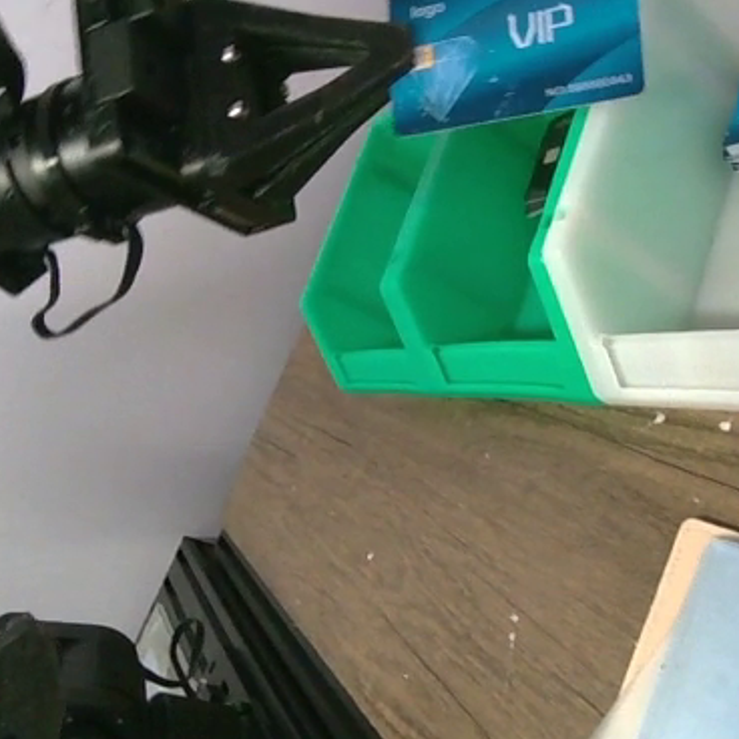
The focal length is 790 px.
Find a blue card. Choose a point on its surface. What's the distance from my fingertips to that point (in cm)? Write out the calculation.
Where the fingertips would meet: pixel (424, 664), depth ≈ 9.5 cm
Blue card: pixel (529, 39), depth ≈ 25.9 cm
Ahead = object depth - fingertip depth = 25.9 - 9.5 = 16.4 cm
Right of the fingertips ≈ 3.7 cm
Down from the fingertips ≈ -14.8 cm
Total distance = √(ahead² + right² + down²) = √(16.4² + 3.7² + (-14.8)²) = 22.4 cm
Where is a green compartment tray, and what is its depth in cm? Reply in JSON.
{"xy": [430, 300], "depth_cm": 40.4}
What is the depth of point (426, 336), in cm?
40.3
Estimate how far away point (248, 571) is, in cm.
62.5
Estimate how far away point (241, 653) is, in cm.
54.9
